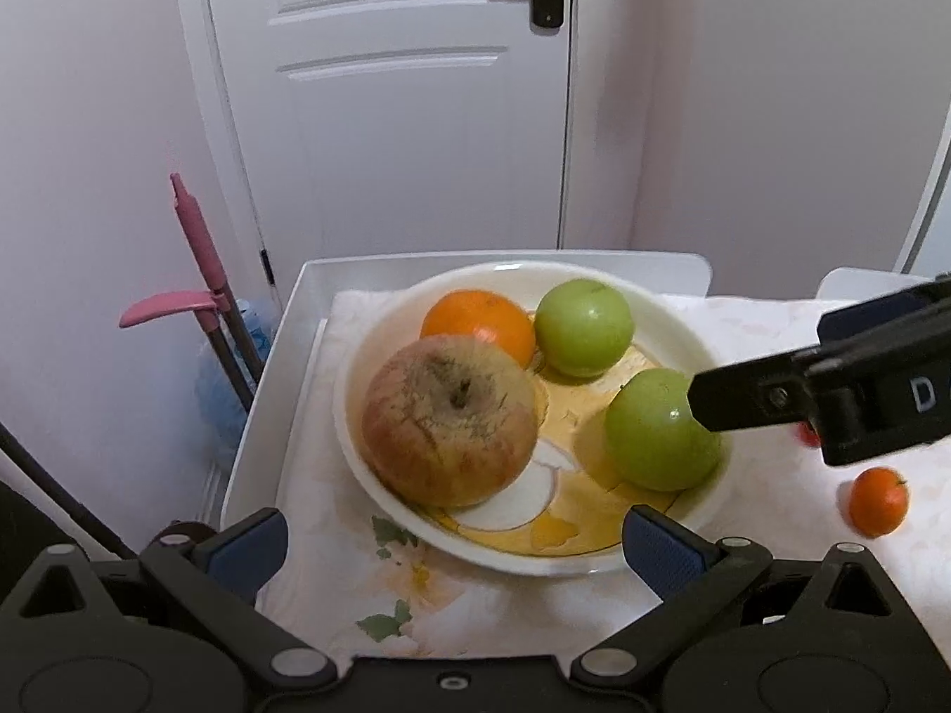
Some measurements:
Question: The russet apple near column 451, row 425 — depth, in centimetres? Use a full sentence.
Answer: From the lens, the russet apple near column 451, row 425 is about 19.1 centimetres away.

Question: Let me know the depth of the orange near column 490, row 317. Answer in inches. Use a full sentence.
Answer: The orange near column 490, row 317 sits 10.0 inches from the camera.

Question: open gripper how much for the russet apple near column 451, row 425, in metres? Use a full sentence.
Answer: The true width of the russet apple near column 451, row 425 is 0.068 metres.

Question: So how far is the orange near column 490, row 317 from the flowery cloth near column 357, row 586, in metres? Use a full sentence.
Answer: Taking depth into account, the orange near column 490, row 317 and the flowery cloth near column 357, row 586 are 0.140 metres apart.

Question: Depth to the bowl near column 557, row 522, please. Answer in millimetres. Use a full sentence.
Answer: Seen from the camera, the bowl near column 557, row 522 lies at a depth of 223 millimetres.

